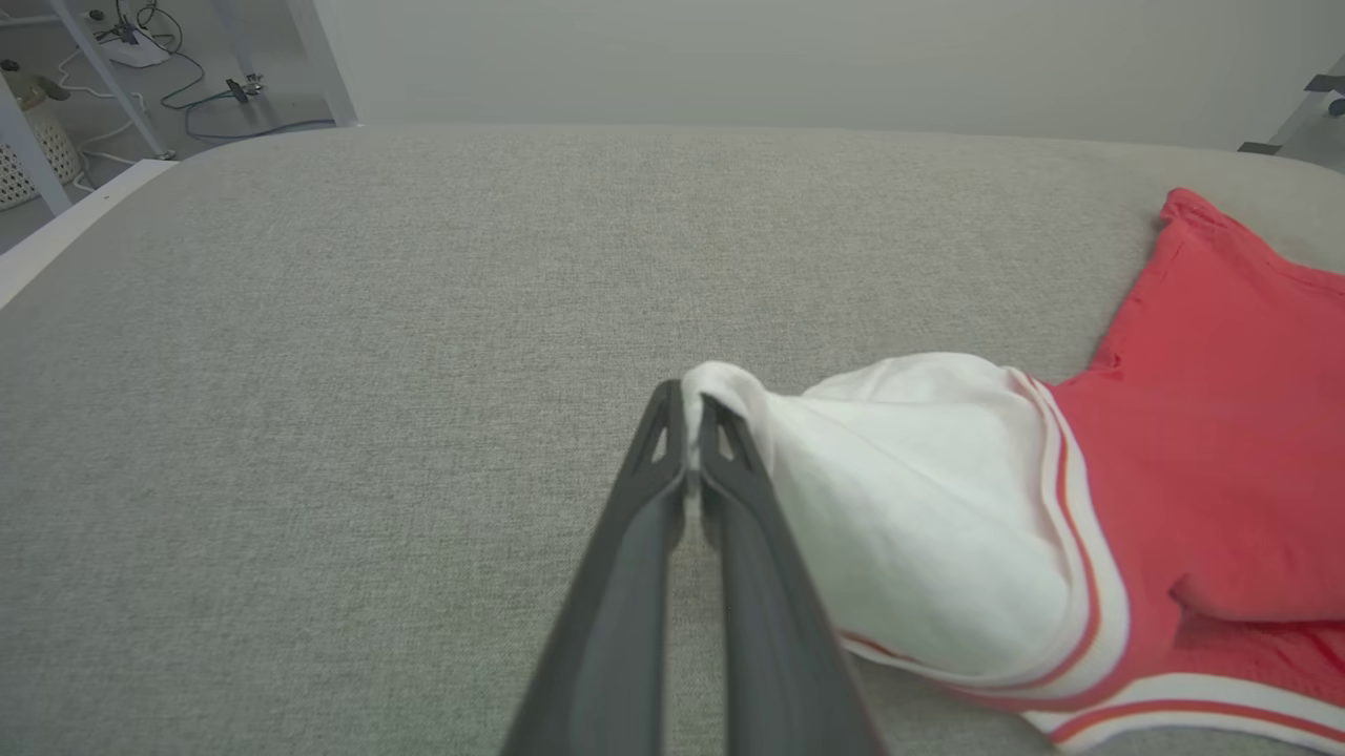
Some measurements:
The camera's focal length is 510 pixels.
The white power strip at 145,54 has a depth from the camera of 51 inches.
